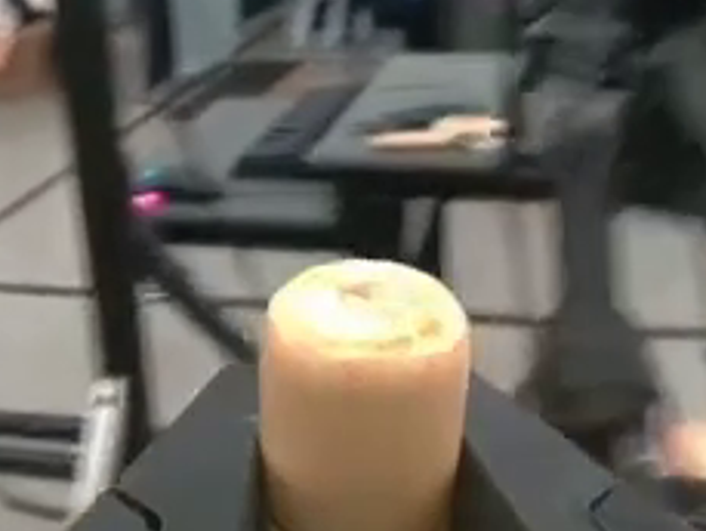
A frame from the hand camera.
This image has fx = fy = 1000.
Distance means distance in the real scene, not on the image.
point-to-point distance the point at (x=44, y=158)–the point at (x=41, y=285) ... 5.2 feet
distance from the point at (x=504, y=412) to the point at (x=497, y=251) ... 11.4 feet
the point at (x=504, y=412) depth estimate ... 0.3 feet
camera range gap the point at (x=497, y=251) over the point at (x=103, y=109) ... 9.2 feet
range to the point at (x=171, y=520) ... 0.2 feet
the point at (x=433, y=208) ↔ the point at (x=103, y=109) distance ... 2.6 feet
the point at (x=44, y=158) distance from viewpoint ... 15.6 feet
